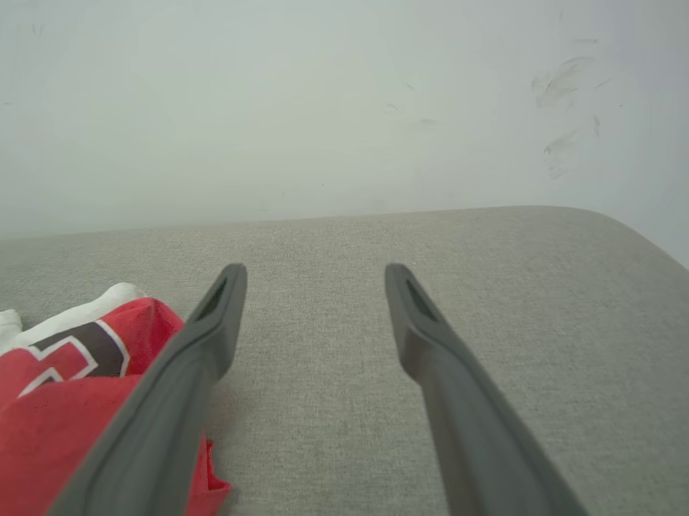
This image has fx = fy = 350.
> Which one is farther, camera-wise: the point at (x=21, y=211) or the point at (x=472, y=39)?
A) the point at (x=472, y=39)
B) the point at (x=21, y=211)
B
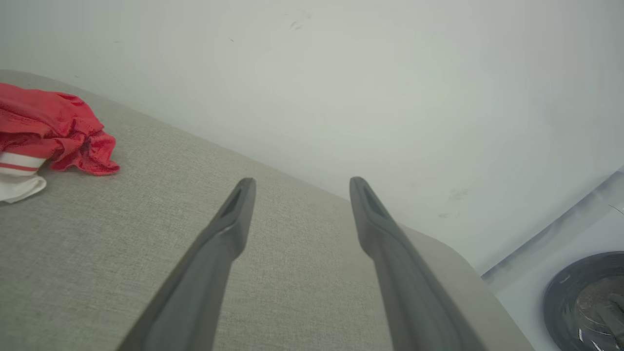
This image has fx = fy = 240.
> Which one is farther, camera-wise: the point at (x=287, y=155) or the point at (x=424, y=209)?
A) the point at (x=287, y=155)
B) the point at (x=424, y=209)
B
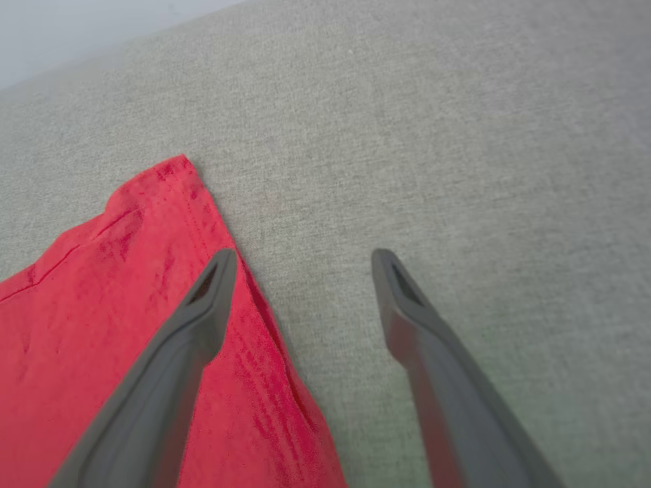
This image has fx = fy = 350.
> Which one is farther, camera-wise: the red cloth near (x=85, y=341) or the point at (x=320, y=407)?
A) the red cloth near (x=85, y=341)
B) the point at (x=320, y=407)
A
